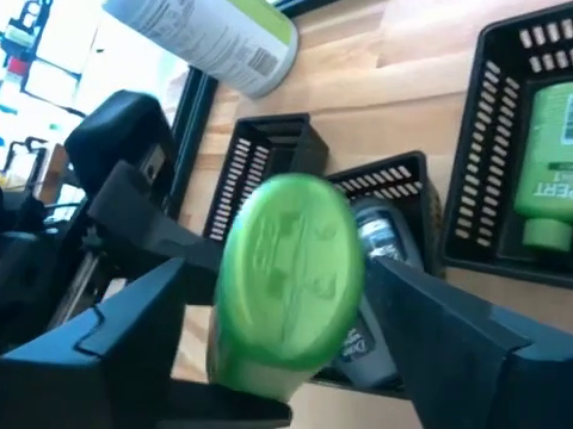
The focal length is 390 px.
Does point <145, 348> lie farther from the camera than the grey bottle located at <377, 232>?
no
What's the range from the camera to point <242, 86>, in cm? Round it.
48cm
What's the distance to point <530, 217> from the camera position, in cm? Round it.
24cm
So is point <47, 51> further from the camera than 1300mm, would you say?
yes
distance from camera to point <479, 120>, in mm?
256mm
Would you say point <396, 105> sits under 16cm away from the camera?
no
